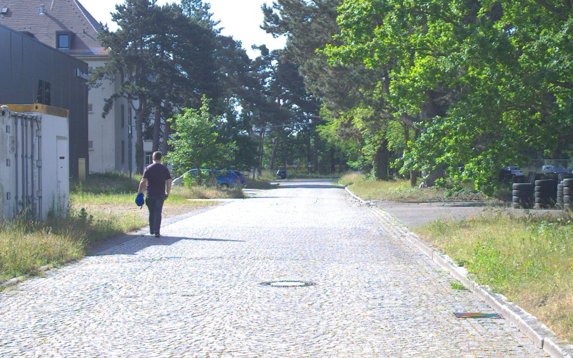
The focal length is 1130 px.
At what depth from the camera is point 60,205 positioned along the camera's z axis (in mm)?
24797

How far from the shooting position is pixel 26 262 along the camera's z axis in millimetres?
16212

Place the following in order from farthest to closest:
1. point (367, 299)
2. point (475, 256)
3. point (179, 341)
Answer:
point (475, 256) > point (367, 299) > point (179, 341)

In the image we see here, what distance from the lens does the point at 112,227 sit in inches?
923

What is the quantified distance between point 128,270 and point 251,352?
299 inches

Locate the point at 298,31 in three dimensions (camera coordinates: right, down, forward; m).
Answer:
(0.56, -6.63, 51.04)

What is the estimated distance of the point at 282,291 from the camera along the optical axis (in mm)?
14040

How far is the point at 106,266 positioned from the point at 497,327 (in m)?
7.73

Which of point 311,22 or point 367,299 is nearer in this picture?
point 367,299

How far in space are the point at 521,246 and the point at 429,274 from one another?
4.83 ft

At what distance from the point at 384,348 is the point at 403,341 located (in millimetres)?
382

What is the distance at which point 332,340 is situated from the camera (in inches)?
402

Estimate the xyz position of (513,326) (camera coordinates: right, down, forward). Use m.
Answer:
(2.25, 1.45, 11.22)

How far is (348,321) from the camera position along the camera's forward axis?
11403mm

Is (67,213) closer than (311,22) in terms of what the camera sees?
Yes

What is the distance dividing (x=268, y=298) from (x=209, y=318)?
171 cm

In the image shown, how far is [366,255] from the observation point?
19.6 m

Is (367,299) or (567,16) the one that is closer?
(367,299)

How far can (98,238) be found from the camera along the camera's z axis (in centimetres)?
2179

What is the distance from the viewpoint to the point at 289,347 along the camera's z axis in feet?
31.6

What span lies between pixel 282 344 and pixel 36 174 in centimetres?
1423

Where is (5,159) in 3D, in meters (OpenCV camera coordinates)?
(-5.39, -0.37, 21.69)

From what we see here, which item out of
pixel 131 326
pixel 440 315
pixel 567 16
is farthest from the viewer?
pixel 567 16
